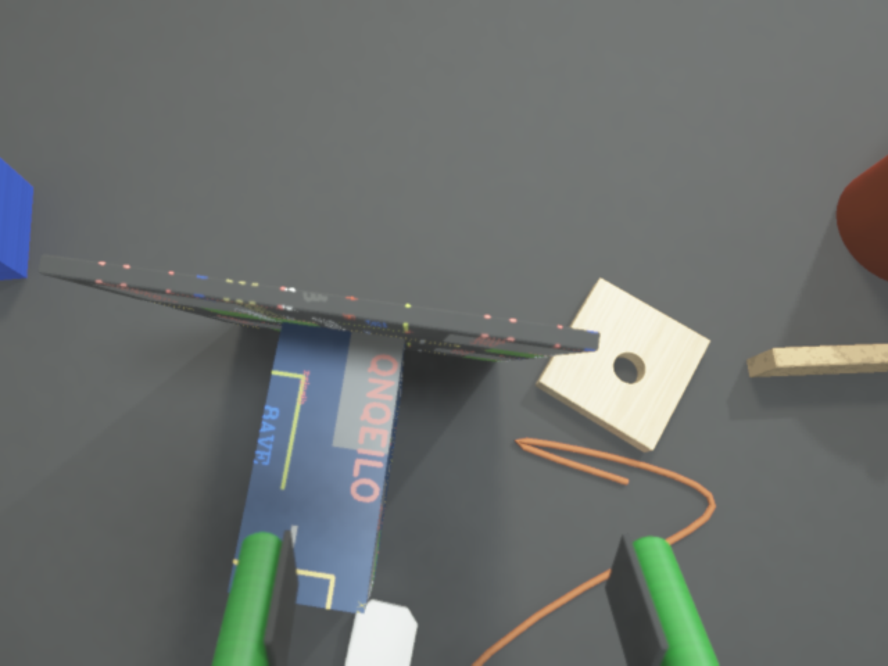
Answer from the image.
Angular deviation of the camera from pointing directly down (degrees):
16
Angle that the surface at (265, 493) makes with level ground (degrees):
0
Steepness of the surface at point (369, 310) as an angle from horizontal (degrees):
13
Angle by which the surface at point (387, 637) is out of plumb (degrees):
90
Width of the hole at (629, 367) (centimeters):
1.8
